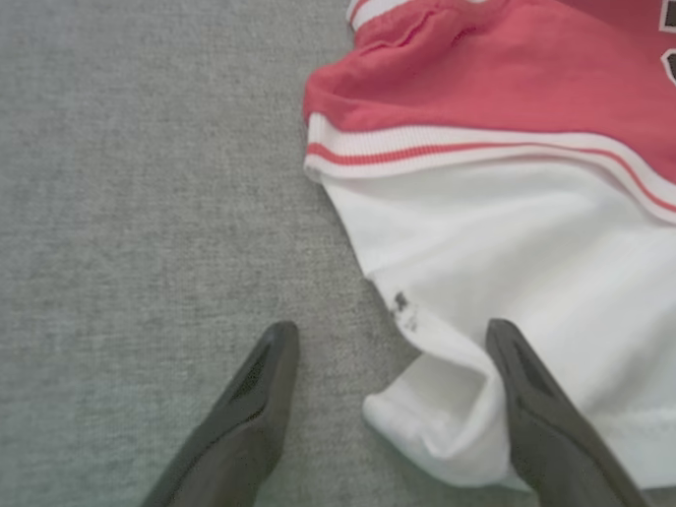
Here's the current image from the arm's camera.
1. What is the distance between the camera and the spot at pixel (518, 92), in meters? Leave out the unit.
0.155
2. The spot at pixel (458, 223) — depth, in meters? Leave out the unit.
0.120
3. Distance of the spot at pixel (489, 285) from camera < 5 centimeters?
No
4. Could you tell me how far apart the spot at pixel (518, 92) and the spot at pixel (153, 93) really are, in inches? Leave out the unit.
4.3
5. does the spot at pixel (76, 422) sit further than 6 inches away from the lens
No
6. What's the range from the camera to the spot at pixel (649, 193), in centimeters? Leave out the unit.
13.0
